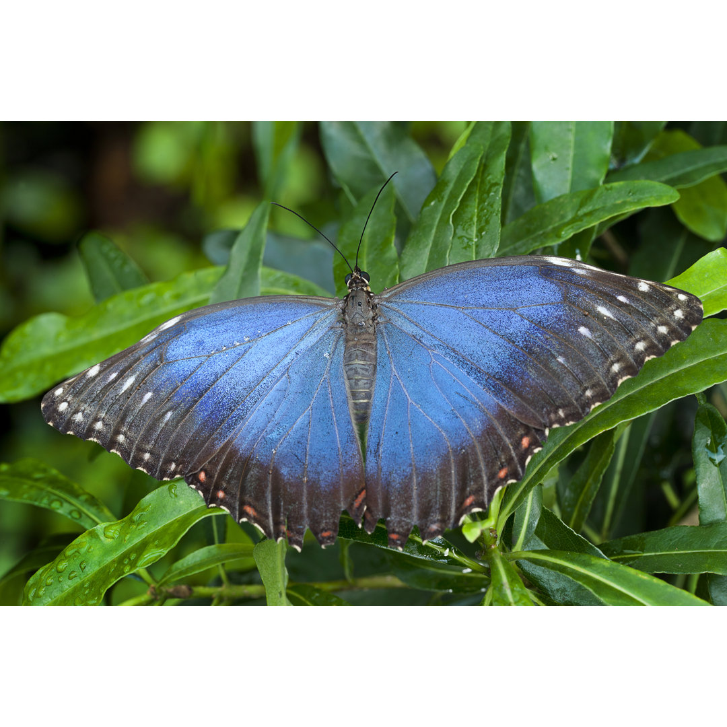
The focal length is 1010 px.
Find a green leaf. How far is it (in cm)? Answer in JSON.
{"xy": [599, 581], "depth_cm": 18.4}
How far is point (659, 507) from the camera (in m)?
0.26
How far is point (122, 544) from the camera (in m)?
0.20
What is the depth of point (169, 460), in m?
0.20
